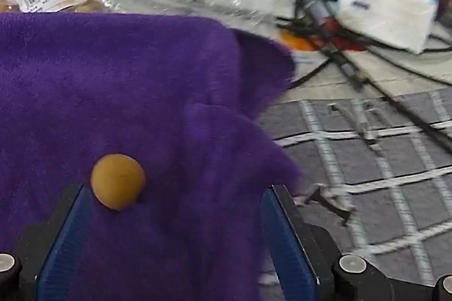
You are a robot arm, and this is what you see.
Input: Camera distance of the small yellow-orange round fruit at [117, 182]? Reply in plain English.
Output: The small yellow-orange round fruit at [117, 182] sits 174 mm from the camera.
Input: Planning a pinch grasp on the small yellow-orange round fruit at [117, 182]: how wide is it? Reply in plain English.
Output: To grasp the small yellow-orange round fruit at [117, 182], the gripper must open about 27 mm.
